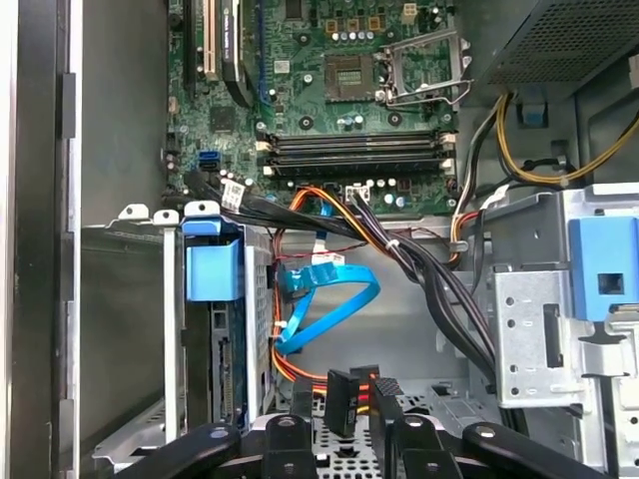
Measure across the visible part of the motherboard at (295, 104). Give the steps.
Actual span ≈ 24.2 cm
Edges: (168, 101), (455, 109)
Apparent span = √((455 − 168)² + (109 − 101)²) = 287 px
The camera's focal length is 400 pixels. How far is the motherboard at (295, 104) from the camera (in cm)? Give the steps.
Distance from the camera = focal length × actual span ÷ apparent span = 400 × 24.2 ÷ 287 = 33.7 cm
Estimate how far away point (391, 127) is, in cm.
33.3
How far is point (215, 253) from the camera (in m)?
0.19
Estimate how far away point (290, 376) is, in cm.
24.7
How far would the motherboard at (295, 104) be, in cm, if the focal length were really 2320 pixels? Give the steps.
Distance from the camera = focal length × actual span ÷ apparent span = 2320 × 24.2 ÷ 287 = 195.6 cm
